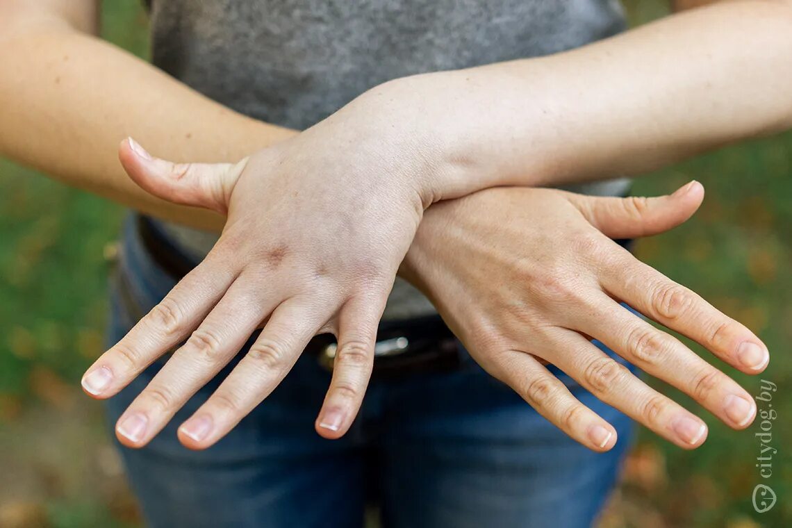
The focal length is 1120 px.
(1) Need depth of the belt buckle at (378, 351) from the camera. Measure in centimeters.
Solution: approximately 67.7 centimeters
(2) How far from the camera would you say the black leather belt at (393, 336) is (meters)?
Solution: approximately 0.681 meters
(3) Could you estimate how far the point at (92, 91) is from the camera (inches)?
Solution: approximately 24.3 inches
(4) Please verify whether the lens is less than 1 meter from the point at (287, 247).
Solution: yes
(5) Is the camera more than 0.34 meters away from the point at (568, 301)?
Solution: yes
